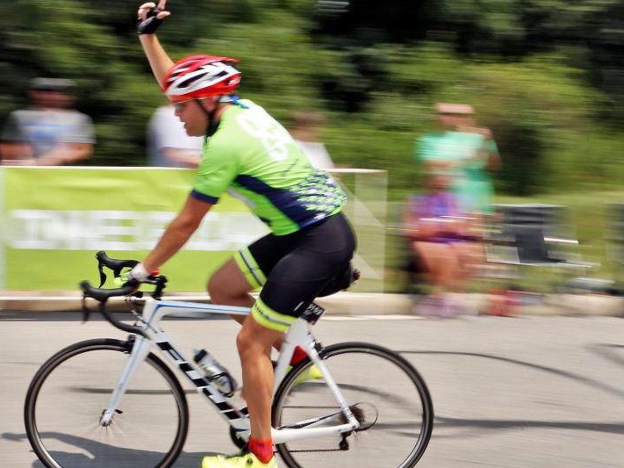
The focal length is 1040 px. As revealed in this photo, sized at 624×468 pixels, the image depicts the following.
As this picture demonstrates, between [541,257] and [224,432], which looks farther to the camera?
[541,257]

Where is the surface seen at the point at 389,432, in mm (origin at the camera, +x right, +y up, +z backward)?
(374, -960, -5012)

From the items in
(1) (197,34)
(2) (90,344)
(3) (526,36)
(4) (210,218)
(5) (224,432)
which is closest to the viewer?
(2) (90,344)

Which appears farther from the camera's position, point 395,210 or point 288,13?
point 288,13

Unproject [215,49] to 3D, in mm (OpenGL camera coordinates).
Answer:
(-1096, 2092, -11748)

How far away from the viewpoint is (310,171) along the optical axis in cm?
471

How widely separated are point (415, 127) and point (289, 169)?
26.4 feet

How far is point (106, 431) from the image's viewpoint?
493 cm

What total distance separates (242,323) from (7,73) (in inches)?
311

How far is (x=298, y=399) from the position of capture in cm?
492

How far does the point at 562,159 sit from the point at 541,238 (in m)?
3.37

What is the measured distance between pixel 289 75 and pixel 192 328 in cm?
558

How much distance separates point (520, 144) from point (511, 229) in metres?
3.26

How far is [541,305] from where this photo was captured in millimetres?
8630

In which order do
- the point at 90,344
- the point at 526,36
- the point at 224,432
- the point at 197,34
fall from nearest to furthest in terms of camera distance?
the point at 90,344 < the point at 224,432 < the point at 197,34 < the point at 526,36

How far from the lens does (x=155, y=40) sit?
213 inches

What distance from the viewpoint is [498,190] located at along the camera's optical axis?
36.9ft

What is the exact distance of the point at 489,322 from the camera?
8.28m

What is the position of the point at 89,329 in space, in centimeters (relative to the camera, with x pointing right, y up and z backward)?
(-168, -72, -781)

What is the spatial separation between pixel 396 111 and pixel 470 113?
3776 mm

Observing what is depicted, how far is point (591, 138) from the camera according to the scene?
41.8 feet

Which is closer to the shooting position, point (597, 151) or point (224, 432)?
point (224, 432)

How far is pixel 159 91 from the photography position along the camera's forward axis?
11.4 m
